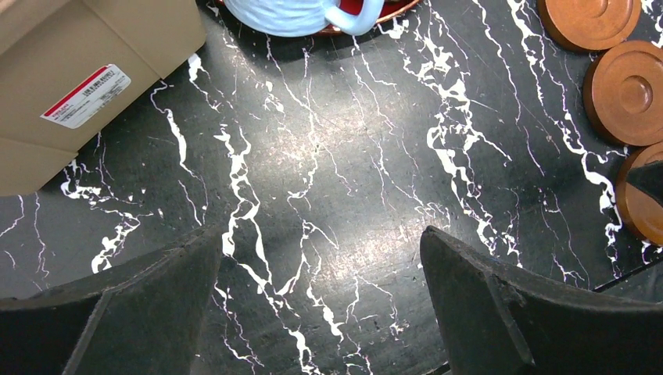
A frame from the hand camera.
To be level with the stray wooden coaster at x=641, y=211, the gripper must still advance 12 centimeters.
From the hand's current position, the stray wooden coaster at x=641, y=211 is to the right.
